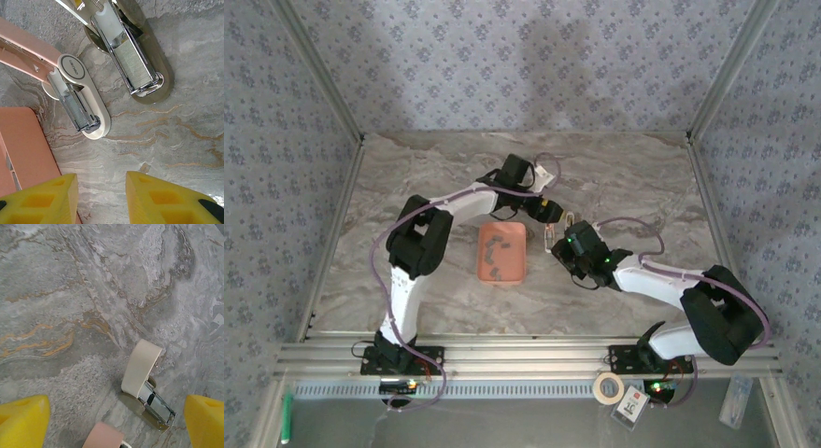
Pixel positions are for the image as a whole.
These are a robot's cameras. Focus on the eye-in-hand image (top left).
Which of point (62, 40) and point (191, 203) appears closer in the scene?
point (191, 203)

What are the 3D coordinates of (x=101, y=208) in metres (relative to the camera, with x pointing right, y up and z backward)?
(-0.009, -0.085, -0.159)

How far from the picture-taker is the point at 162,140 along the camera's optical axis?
0.117m

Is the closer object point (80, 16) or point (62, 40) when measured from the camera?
point (80, 16)

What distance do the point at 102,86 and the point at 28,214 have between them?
9.8 cm

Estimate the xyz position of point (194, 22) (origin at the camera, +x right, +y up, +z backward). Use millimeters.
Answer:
(43, 46, -96)

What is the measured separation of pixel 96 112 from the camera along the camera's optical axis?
13.4cm

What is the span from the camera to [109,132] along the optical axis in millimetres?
141

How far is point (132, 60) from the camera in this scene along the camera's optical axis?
3.96 inches

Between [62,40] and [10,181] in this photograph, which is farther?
[10,181]

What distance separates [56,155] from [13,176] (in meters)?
0.106

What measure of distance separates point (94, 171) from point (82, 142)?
28 millimetres

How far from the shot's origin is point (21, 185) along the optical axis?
146mm

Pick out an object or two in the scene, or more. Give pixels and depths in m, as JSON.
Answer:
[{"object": "pink stapler", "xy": [72, 88], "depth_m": 0.131}, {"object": "cream-topped stapler", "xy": [134, 56], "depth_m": 0.100}]

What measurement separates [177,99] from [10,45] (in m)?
0.110

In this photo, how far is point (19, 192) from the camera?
69mm

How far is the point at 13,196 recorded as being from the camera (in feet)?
0.215

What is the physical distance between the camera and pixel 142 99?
4.37 inches
